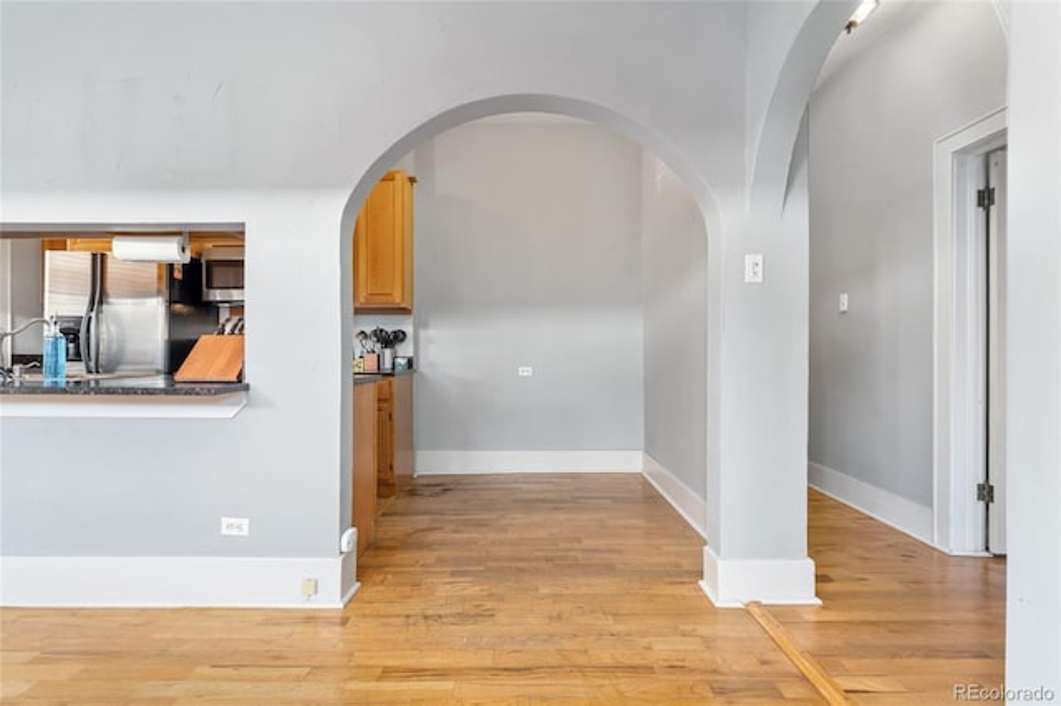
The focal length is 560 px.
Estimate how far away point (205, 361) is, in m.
2.656
